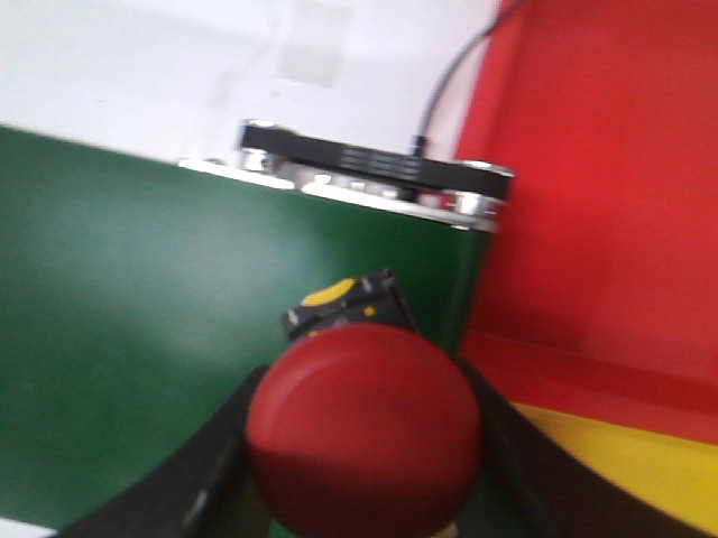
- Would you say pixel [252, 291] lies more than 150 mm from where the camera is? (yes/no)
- yes
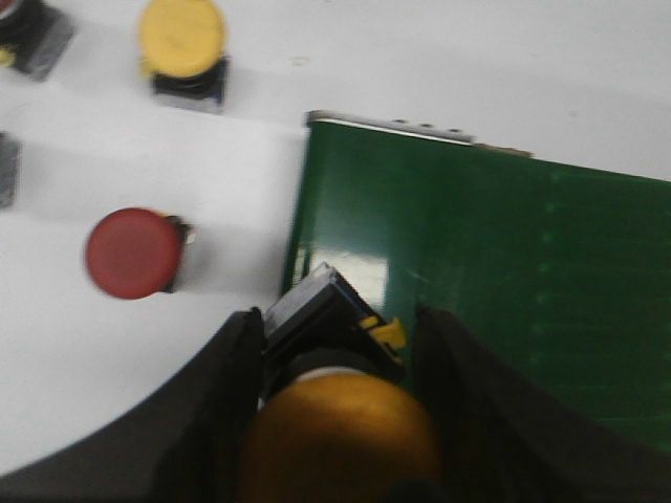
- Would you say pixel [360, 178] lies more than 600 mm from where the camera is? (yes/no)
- no
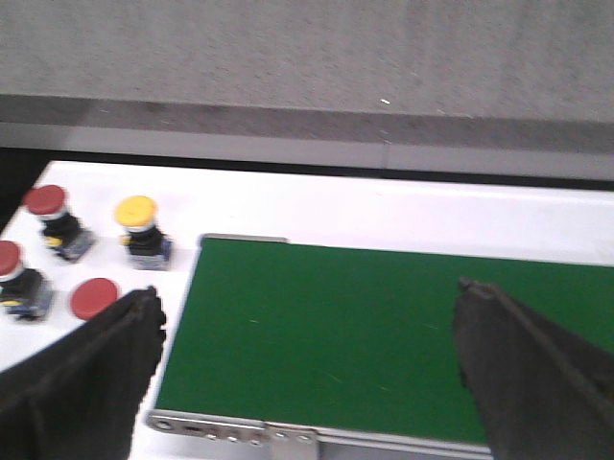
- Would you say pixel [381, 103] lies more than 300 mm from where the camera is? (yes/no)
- yes
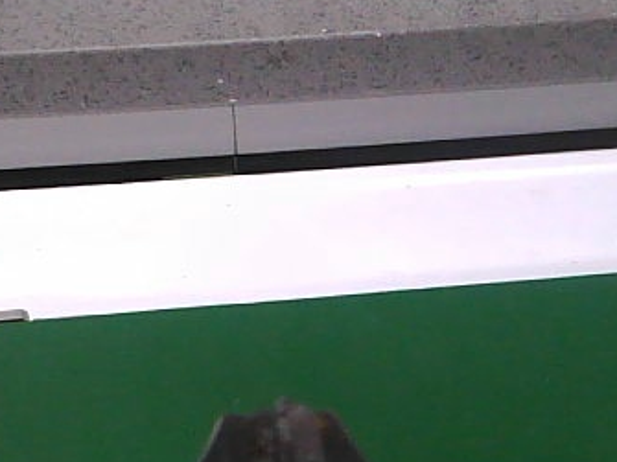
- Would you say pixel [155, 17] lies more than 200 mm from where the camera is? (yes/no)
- yes
